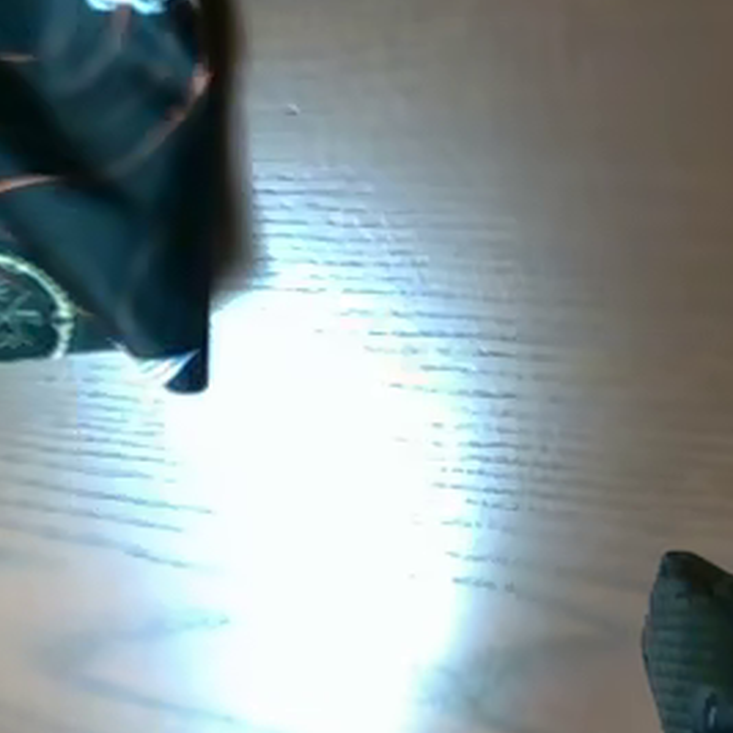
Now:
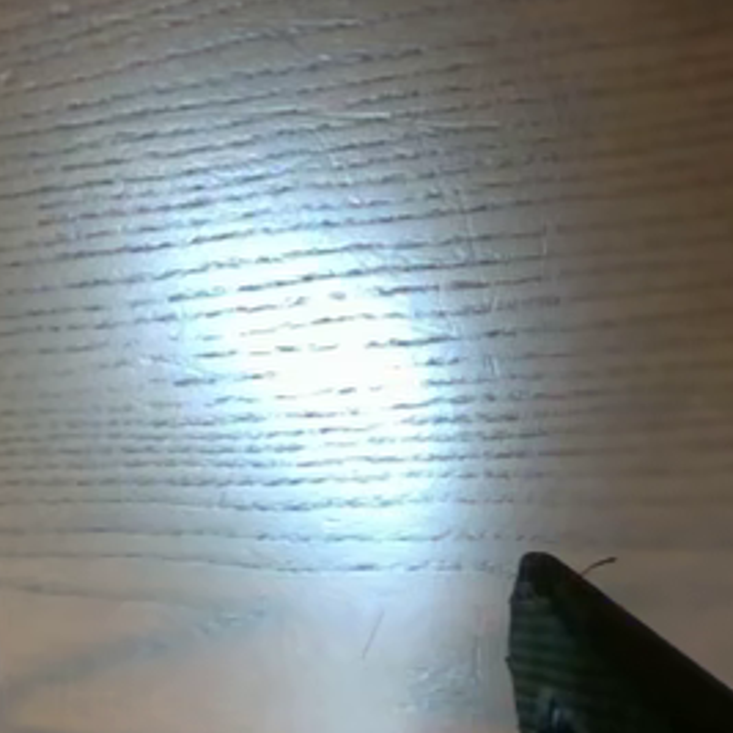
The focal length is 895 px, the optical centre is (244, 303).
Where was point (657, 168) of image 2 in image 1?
[703, 296]
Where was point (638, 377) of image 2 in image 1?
[663, 450]
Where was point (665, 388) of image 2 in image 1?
[682, 462]
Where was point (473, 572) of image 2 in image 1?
[505, 591]
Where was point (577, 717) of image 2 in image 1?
on the gripper
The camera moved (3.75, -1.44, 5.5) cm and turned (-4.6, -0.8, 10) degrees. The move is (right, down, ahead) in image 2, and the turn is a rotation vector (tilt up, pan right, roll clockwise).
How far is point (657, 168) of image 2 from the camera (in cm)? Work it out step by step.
In image 1: (703, 296)
Lens distortion: small
Corrected for the turn = (703, 296) rotated by (4.6, 0.8, -10) degrees = (708, 142)
Shift in x = 708 - 657 = 51 px
Pixels from centre = 708 - 244 = 464 px
Depth = (focal length * move right - pixels from centre * move ahead) / shift = (895 * 3.75 - 464 * 5.5) / 51 = (3356.25 - 2552) / 51 = 804.25 / 51 = 15.8 cm
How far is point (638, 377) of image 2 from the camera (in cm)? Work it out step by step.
In image 1: (663, 450)
Lens distortion: small
Corrected for the turn = (663, 450) rotated by (4.6, 0.8, -10) degrees = (688, 302)
Shift in y = 302 - 377 = -75 px
Pixels from centre = 302 - 303 = -1 px
Depth = (focal length * move down - pixels from centre * move ahead) / shift = (895 * (-1.44) - (-1) * 5.5) / (-75) = (-1288.8 - (-5.5)) / (-75) = -1283.3 / (-75) = 17.1 cm
